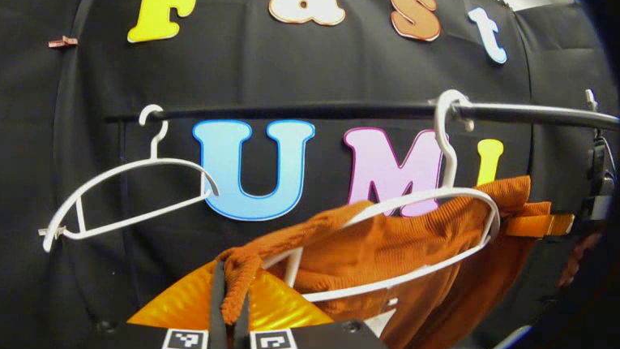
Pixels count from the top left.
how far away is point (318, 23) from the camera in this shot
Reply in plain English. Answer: About 66.7 centimetres.
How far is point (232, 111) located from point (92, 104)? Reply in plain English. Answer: roughly 67.9 centimetres
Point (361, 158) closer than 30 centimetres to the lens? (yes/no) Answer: No
